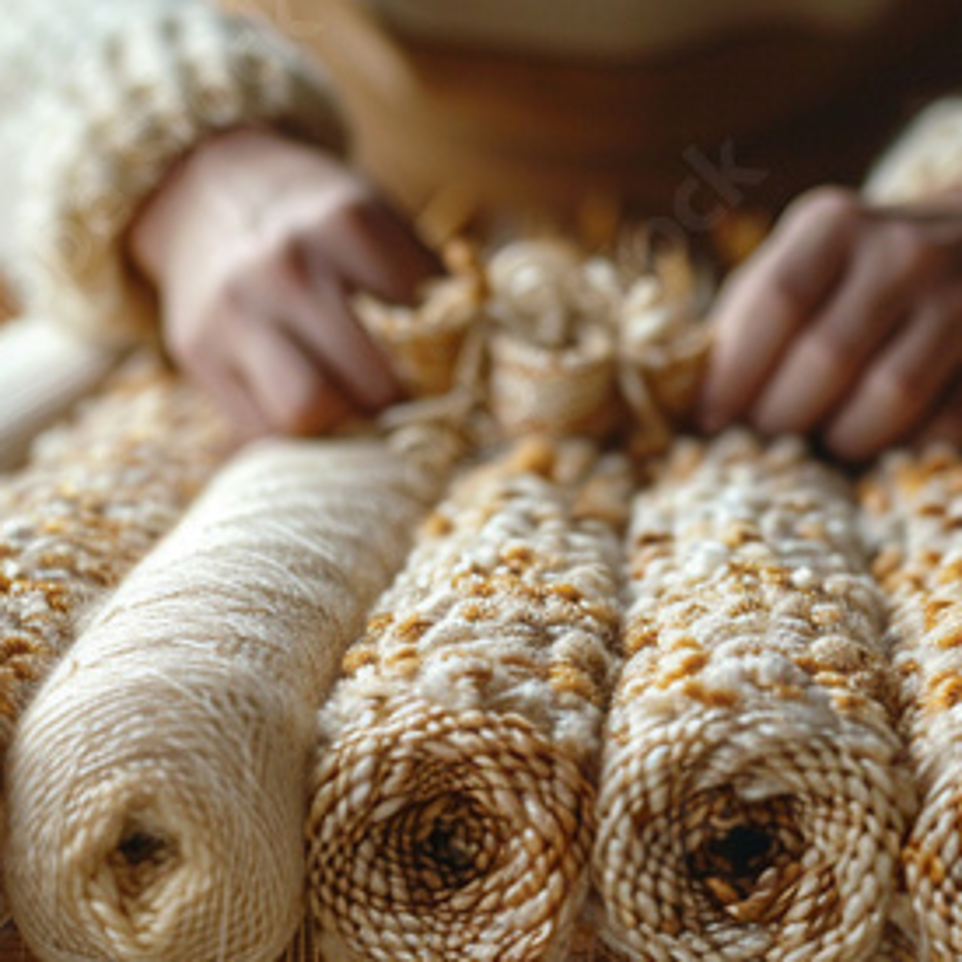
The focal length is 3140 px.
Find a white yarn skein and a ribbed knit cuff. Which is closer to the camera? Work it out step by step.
White yarn skein: at (204, 725), depth ~ 74.0 cm
Ribbed knit cuff: at (145, 145), depth ~ 107.6 cm
Comparison: 74.0 < 107.6
Closer to the camera: white yarn skein
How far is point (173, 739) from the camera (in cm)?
73.3
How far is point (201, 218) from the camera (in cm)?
106.9
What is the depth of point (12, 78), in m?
1.12
